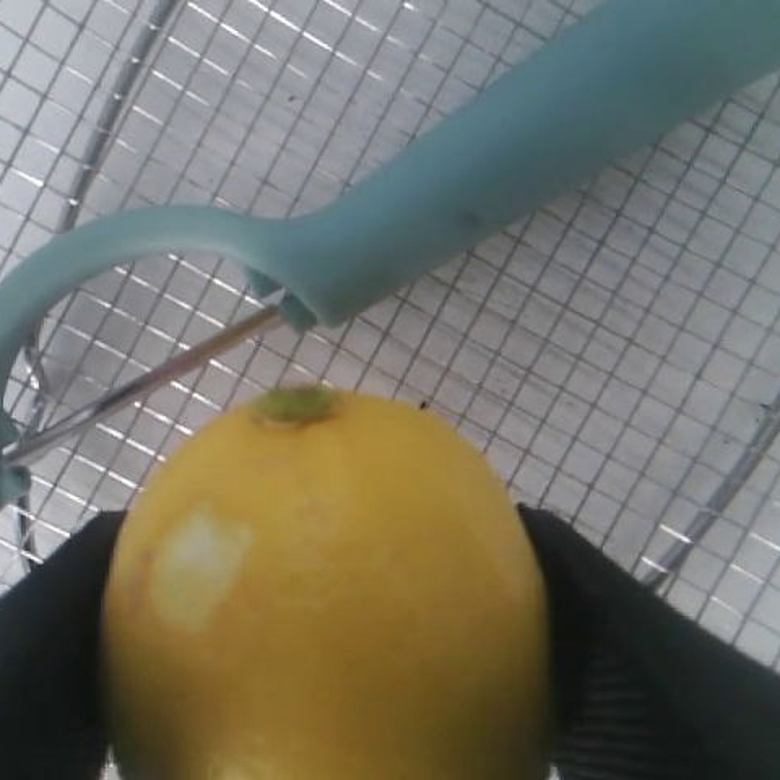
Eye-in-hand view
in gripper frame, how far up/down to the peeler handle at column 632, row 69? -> You'd move 6.9 centimetres up.
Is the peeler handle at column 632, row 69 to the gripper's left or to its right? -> Right.
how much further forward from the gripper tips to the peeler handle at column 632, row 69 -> Looks like 3.9 centimetres.
